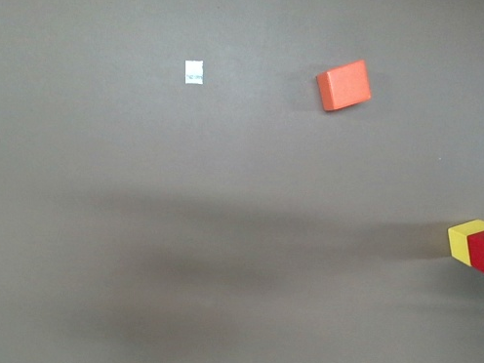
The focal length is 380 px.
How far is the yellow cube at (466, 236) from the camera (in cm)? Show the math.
Actual size ≈ 6.6 cm
Endpoints: (453, 257), (478, 219)
Size in pixels = √((478 − 453)² + (257 − 219)²) = 45 px
Distance from the camera = focal length × actual size ÷ size in pixels = 380 × 6.6 ÷ 45 = 55.7 cm
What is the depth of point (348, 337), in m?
0.633
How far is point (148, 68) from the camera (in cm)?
51.6
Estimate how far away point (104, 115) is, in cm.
53.4
